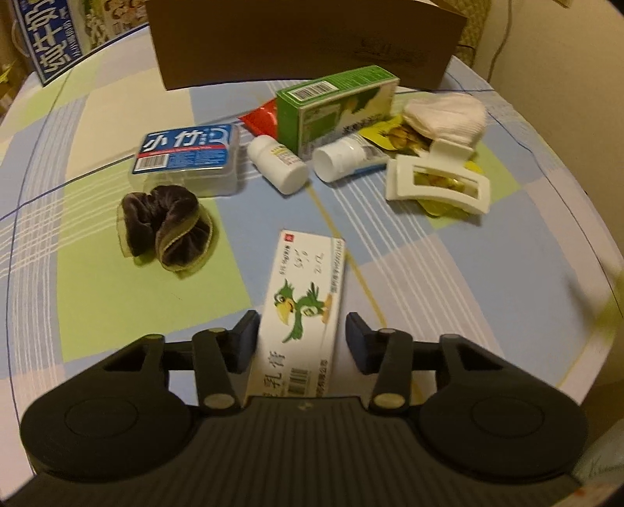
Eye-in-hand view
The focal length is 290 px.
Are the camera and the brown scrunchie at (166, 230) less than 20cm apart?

Yes

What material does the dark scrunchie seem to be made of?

Fabric

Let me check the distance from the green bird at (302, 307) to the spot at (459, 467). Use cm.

11.2

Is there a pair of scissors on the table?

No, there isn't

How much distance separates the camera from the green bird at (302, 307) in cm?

14.4

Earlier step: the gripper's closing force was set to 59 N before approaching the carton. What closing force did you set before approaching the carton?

59 N

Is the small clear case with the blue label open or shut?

Shut

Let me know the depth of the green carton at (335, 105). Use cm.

20.3

